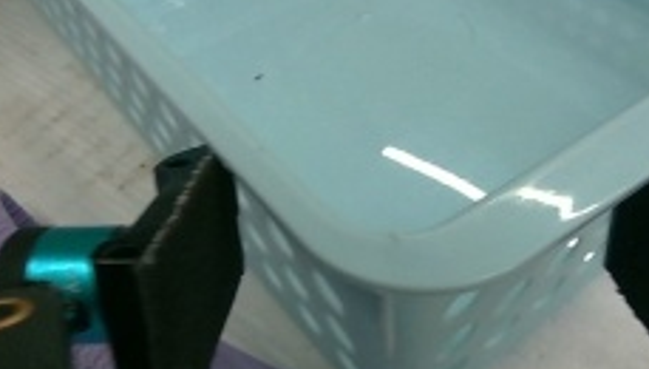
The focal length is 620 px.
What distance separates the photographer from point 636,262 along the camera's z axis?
0.307ft

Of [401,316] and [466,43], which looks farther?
[466,43]

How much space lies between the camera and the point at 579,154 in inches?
3.36

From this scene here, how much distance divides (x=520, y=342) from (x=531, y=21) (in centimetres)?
13.6

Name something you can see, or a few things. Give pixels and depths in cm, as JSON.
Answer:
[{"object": "basket", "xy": [386, 49], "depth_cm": 22.9}]

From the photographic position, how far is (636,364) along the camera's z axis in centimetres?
14.3

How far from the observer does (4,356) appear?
64 millimetres

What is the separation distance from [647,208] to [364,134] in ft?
0.392

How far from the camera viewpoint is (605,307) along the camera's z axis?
0.155 m

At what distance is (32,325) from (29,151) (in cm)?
16.2

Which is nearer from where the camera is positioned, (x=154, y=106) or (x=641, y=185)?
(x=641, y=185)

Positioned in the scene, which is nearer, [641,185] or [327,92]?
[641,185]

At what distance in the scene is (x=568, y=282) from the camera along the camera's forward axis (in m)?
0.146

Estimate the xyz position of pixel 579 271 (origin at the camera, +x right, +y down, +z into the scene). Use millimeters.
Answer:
(63, 21, 147)

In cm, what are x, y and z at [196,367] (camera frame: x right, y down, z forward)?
(-1.7, 2.5, 8.6)

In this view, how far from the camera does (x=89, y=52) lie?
0.697 ft

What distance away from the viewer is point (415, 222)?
0.176 meters

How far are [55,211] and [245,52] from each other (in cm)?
8.8
